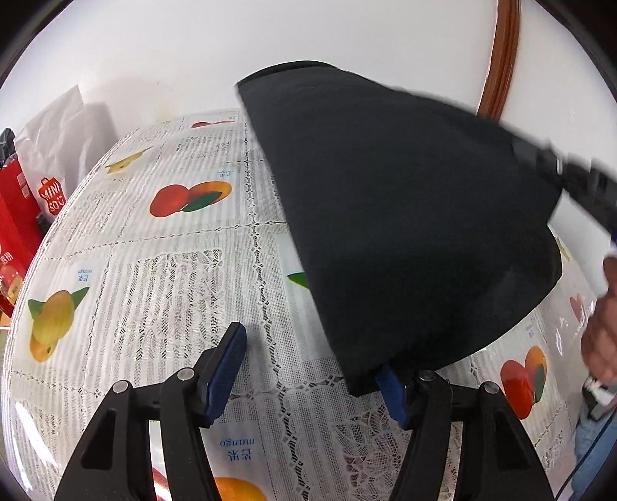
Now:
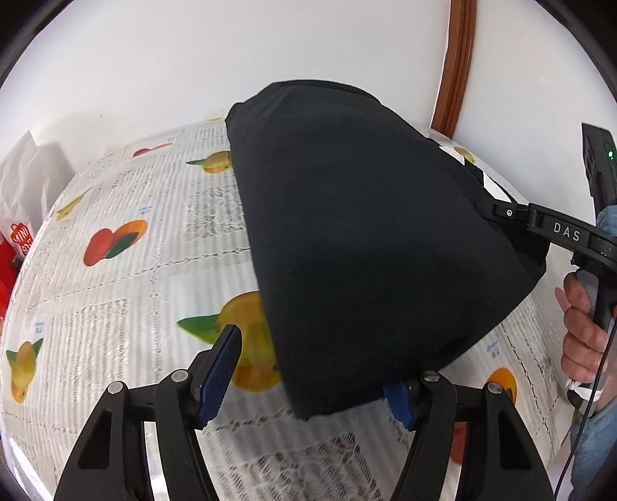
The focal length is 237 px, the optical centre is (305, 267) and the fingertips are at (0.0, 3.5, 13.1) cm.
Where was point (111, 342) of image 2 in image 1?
[199, 292]
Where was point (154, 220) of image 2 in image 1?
[238, 184]
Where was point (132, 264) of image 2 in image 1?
[221, 219]
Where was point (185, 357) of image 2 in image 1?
[299, 309]
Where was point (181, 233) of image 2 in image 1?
[275, 199]
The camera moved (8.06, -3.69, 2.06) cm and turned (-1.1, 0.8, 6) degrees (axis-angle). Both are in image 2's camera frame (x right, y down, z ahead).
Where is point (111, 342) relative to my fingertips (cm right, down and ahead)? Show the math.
In image 1: (199, 292)
Lens distortion: too large to triangulate
Estimated depth: about 13.4 cm
Right of the camera: about -15.5 cm
Down from the camera: about 6.0 cm
From the fingertips = (right, down, depth) - fingertips = (-15.5, 6.0, 13.4) - (0.0, 3.5, 13.1) = (-15.5, 2.5, 0.3) cm
Between the fingers? no
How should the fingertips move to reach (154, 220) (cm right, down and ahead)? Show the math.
In image 1: (238, 184)
Lens distortion: too large to triangulate
Estimated depth: about 22.0 cm
Right of the camera: about -16.8 cm
Down from the camera: about -5.2 cm
From the fingertips = (right, down, depth) - fingertips = (-16.8, -5.2, 22.0) - (0.0, 3.5, 13.1) = (-16.8, -8.7, 8.9) cm
Between the fingers? no
